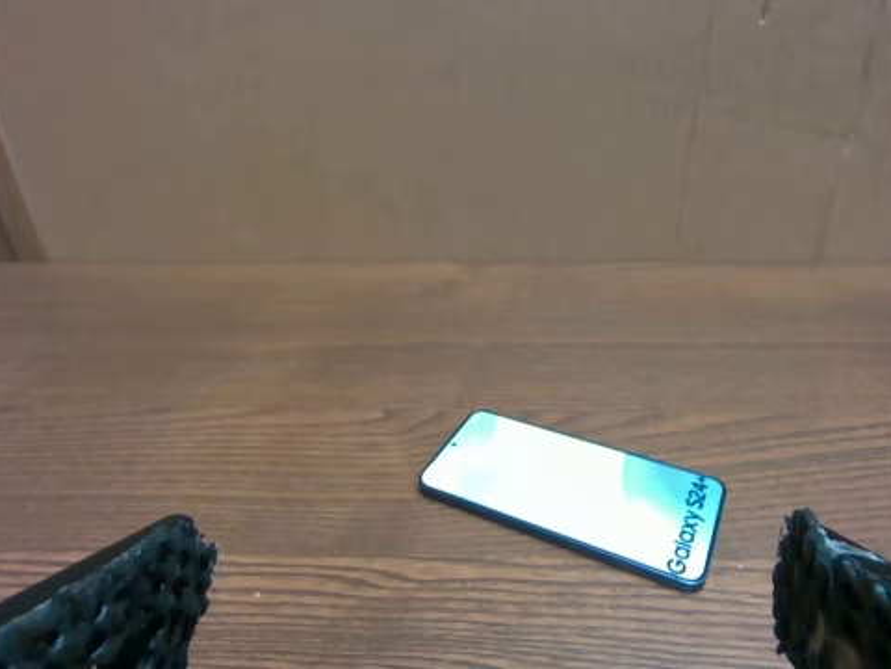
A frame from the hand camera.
axial distance tip to the phone located at (576, 493)	7.2 in.
the phone located at (576, 493) lateral offset	1.6 in to the right.
